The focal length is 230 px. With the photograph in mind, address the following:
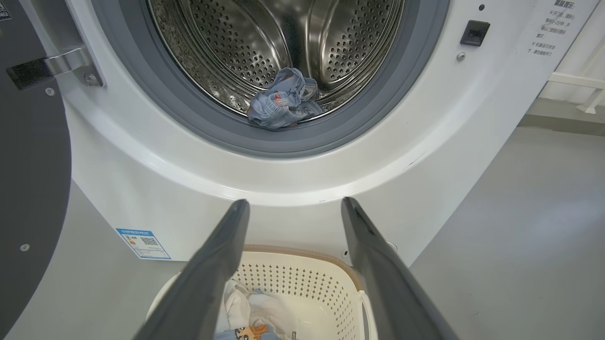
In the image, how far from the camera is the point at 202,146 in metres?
0.298

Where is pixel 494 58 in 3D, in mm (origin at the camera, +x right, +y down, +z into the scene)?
(190, -105, 220)

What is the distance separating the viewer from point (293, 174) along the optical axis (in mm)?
330

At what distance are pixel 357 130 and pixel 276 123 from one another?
0.106 meters

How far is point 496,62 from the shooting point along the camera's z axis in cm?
22.0

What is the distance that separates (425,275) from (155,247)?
21.39 inches

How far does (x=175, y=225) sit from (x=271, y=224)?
15.8 centimetres

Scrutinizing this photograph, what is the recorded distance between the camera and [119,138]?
0.274 m

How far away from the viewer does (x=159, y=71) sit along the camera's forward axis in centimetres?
25.2

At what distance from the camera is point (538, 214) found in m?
0.628

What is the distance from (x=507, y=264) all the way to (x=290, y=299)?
0.495m

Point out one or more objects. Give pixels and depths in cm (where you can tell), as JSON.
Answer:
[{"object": "open door", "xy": [28, 165]}, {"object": "clothes", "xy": [284, 102], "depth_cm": 30.5}]

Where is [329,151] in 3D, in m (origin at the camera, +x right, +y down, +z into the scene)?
(0.036, -0.017, 0.307)

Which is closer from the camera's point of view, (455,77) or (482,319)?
(455,77)

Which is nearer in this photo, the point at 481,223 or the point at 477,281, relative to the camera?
the point at 477,281

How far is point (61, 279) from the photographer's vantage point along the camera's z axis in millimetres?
431

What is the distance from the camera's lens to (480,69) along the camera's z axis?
0.757ft

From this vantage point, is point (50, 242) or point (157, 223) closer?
point (50, 242)
